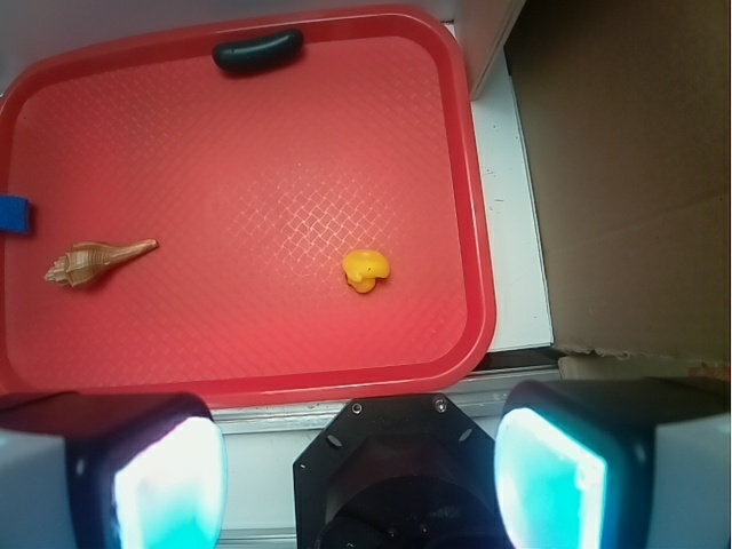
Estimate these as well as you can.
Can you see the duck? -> yes
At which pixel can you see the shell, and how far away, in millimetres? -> (97, 261), 286 millimeters
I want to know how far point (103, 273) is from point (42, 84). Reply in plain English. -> They're about 194 millimeters apart.
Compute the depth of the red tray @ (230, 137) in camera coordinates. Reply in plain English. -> That's 307 millimeters.
